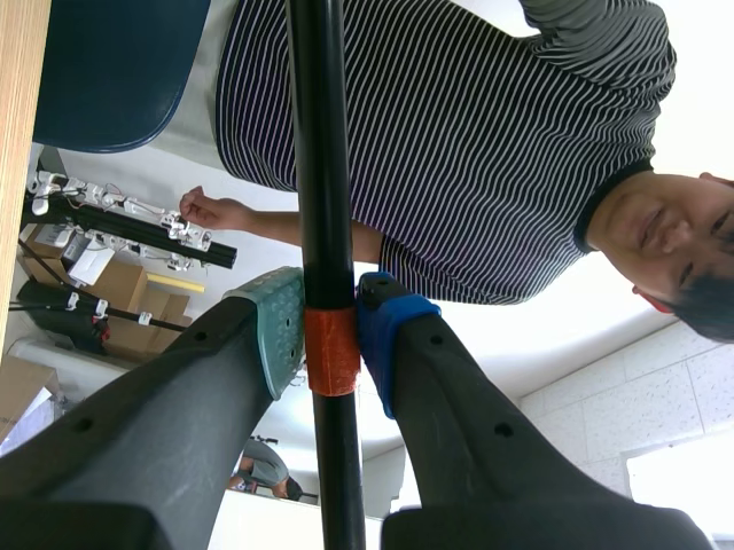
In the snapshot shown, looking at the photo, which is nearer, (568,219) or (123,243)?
(568,219)

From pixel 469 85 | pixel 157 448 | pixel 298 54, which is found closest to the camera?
pixel 157 448

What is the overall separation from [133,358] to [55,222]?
74.1cm

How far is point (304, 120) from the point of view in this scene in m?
0.104

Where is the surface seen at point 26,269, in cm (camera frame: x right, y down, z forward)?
(-130.8, -1.1, 166.6)

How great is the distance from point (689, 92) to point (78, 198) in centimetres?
182.5

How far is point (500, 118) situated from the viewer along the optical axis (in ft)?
1.868

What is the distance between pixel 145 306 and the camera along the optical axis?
2.056 metres

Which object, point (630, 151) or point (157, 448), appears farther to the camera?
point (630, 151)

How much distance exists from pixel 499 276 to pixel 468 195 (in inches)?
5.77

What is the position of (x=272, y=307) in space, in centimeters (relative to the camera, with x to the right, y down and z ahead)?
(-2.3, 0.8, 10.2)

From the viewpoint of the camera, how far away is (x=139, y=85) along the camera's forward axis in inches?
16.31

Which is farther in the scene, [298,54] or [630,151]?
[630,151]

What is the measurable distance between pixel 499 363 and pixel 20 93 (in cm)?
225.8

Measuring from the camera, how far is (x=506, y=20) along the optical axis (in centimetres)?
101.4

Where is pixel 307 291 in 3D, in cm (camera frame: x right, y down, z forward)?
(-1.7, 0.5, 11.5)

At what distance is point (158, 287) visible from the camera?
6.956 ft

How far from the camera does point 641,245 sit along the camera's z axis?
555mm

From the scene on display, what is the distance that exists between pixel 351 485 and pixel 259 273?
74.21 inches

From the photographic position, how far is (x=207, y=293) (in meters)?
2.156

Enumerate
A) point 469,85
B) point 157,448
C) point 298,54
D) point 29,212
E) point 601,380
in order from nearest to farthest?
point 157,448 → point 298,54 → point 469,85 → point 29,212 → point 601,380

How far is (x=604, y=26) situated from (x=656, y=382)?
1690mm

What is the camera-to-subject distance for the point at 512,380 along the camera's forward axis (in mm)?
2453
